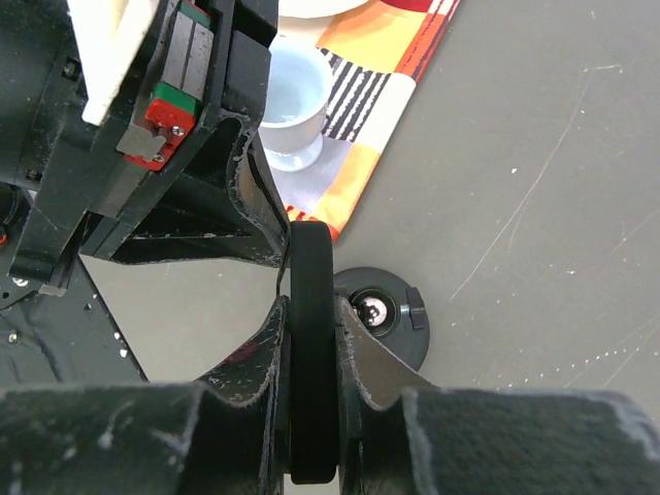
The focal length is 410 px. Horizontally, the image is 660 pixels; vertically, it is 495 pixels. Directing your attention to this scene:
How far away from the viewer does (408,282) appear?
0.378 meters

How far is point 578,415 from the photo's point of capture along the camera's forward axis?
0.126 ft

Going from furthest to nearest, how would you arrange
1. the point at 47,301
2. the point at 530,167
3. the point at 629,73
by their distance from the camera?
the point at 629,73 → the point at 530,167 → the point at 47,301

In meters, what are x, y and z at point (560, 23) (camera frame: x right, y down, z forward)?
(0.264, -0.261, 0.457)

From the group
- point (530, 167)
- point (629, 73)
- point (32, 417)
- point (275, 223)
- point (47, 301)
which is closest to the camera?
point (32, 417)

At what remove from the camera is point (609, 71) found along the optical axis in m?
0.440

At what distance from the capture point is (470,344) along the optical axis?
362 mm

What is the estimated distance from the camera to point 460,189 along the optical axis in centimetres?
40.3

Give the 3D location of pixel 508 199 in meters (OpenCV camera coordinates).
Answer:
(0.178, -0.051, 0.400)

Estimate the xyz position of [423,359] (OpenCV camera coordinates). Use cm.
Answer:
(8.1, 9.4, 34.9)

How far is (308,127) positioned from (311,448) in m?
0.272

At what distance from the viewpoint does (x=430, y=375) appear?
0.355m

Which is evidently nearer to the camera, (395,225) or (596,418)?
(596,418)

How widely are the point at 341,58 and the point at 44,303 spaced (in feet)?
1.263

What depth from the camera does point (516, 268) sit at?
0.381m

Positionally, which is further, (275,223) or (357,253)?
(357,253)

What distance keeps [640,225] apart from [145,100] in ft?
1.511

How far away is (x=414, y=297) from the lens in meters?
0.358

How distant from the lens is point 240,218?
0.155 meters

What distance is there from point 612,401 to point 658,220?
46.4 centimetres

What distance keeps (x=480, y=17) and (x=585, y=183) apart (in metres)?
0.225

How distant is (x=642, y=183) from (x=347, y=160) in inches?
11.83

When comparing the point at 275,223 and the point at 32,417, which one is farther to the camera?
the point at 275,223
